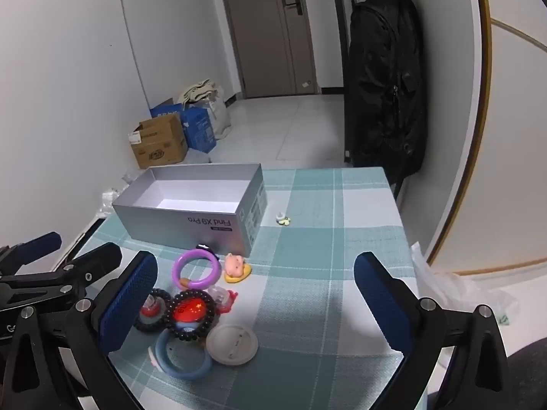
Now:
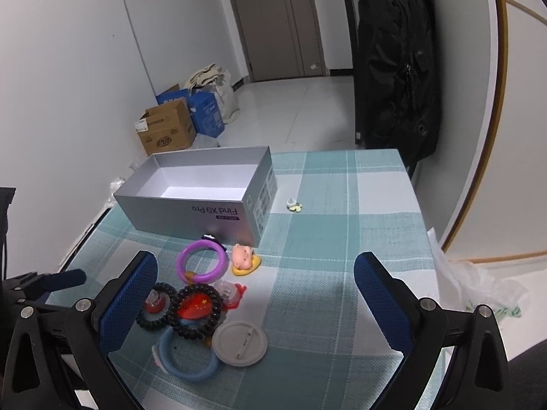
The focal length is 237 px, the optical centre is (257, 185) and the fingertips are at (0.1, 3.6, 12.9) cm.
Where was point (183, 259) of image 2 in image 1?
[177, 267]
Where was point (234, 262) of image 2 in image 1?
[226, 270]
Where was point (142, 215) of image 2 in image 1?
[138, 224]
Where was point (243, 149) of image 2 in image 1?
[237, 165]
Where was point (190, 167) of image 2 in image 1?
[186, 181]
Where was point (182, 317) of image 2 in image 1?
[177, 320]
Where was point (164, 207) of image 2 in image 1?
[160, 217]
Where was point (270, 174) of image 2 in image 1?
[260, 190]
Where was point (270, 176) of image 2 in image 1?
[260, 191]
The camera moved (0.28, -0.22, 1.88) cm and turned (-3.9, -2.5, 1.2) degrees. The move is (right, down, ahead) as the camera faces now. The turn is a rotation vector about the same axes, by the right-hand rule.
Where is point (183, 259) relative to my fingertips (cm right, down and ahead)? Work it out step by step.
Same point in image 1: (177, 267)
Lens distortion: small
Corrected for the turn = (177, 267) rotated by (3.9, 2.5, -1.2) degrees = (191, 250)
Disparity in y = 250 - 259 = -9 px, too small to triangulate
Depth: about 23.1 cm
Right of the camera: about -7.8 cm
Down from the camera: about 7.9 cm
Offset = (right, down, depth) - fingertips = (-7.8, 7.9, 23.1) - (0.1, 3.6, 12.9) = (-7.9, 4.3, 10.2) cm
Would closing now pinch that exact spot? no
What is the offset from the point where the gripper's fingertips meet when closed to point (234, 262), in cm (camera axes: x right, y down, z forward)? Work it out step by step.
Same point in image 1: (226, 270)
Lens distortion: too large to triangulate
Depth: about 20.8 cm
Right of the camera: about -2.2 cm
Down from the camera: about 7.1 cm
Offset = (right, down, depth) - fingertips = (-2.2, 7.1, 20.8) - (0.1, 3.6, 12.9) = (-2.3, 3.5, 7.9) cm
Would closing now pinch that exact spot? no
